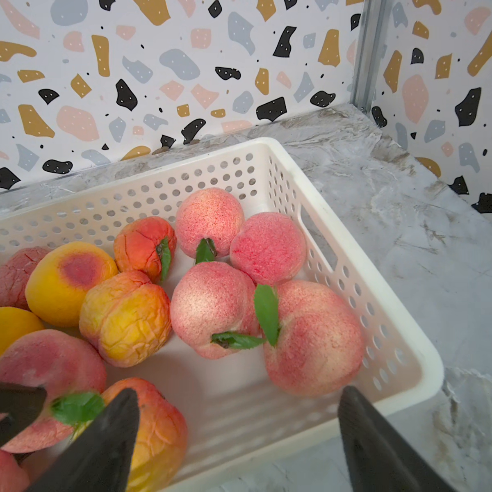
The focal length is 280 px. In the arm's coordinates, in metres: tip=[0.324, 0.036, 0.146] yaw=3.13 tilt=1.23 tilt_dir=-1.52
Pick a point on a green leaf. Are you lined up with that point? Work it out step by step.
Green leaf: pixel (265, 298)
Where the gripper would land if lowered vertically: (270, 465)
Gap right in the picture ≈ 0.007 m
Gap up in the picture ≈ 0.070 m
Picture right, in the arm's axes = (cos(yaw), sin(yaw)) = (cos(3.13), sin(3.13)) = (-1.000, 0.012)
Picture up, in the arm's axes = (-sin(yaw), cos(yaw)) = (-0.012, -1.000)
Move = gap right · picture right + gap up · picture up = 0.007 · (-1.000, 0.012) + 0.070 · (-0.012, -1.000) = (-0.008, -0.070) m
Target = tip + move = (0.324, 0.036) + (-0.008, -0.070) = (0.316, -0.034) m
Distance to move = √((-0.008)² + (-0.070)²) = 0.070 m
Lined up (within 0.02 m)? 0.070 ≥ 0.02, so no
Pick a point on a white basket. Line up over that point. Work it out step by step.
White basket: pixel (251, 424)
Where the gripper would land if lowered vertically: (270, 465)
Gap right in the picture ≈ -0.013 m
Gap up in the picture ≈ 0.023 m
Picture right, in the arm's axes = (cos(yaw), sin(yaw)) = (cos(3.13), sin(3.13)) = (-1.000, 0.012)
Picture up, in the arm's axes = (-sin(yaw), cos(yaw)) = (-0.012, -1.000)
Move = gap right · picture right + gap up · picture up = -0.013 · (-1.000, 0.012) + 0.023 · (-0.012, -1.000) = (0.013, -0.023) m
Target = tip + move = (0.324, 0.036) + (0.013, -0.023) = (0.337, 0.013) m
Distance to move = √(0.013² + (-0.023)²) = 0.026 m
Lined up already (within 0.02 m)? 0.026 ≥ 0.02, so no
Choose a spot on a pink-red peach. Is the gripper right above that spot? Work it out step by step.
Pink-red peach: pixel (267, 247)
Where the gripper would land if lowered vertically: (270, 465)
Gap right in the picture ≈ 0.012 m
Gap up in the picture ≈ 0.127 m
Picture right, in the arm's axes = (cos(yaw), sin(yaw)) = (cos(3.13), sin(3.13)) = (-1.000, 0.012)
Picture up, in the arm's axes = (-sin(yaw), cos(yaw)) = (-0.012, -1.000)
Move = gap right · picture right + gap up · picture up = 0.012 · (-1.000, 0.012) + 0.127 · (-0.012, -1.000) = (-0.014, -0.127) m
Target = tip + move = (0.324, 0.036) + (-0.014, -0.127) = (0.310, -0.091) m
Distance to move = √((-0.014)² + (-0.127)²) = 0.128 m
Lined up (within 0.02 m)? 0.128 ≥ 0.02, so no
